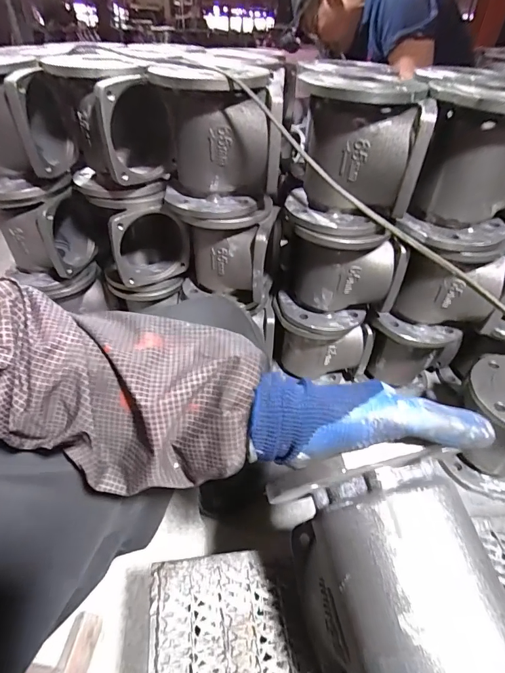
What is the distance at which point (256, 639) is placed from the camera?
37.0 centimetres

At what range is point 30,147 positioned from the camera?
616 mm

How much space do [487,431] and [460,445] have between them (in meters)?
0.021

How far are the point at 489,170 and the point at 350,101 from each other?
218 mm

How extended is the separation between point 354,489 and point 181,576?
23.7cm

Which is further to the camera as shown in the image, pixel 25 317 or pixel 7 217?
pixel 7 217

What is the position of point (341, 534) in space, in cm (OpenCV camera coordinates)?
(6.5, 14.4, 27.3)

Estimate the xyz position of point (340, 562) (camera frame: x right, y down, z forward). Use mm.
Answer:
(63, 164, 272)

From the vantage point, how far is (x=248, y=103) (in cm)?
53.9

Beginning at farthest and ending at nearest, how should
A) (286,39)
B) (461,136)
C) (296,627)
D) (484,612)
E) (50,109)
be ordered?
(286,39), (50,109), (461,136), (296,627), (484,612)

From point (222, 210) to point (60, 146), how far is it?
36.8cm

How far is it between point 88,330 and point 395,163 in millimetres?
475

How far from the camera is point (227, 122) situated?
1.801 ft

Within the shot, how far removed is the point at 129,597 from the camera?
0.561 metres

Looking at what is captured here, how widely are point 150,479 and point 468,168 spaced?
0.564 metres

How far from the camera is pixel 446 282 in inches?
24.83

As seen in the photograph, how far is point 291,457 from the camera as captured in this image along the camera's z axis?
0.249 metres

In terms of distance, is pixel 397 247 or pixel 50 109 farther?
pixel 50 109

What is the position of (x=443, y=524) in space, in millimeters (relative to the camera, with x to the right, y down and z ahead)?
(131, 129, 257)

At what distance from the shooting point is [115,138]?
0.708 meters

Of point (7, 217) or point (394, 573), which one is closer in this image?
point (394, 573)

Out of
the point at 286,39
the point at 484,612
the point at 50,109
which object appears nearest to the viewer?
the point at 484,612

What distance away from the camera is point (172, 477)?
262 mm
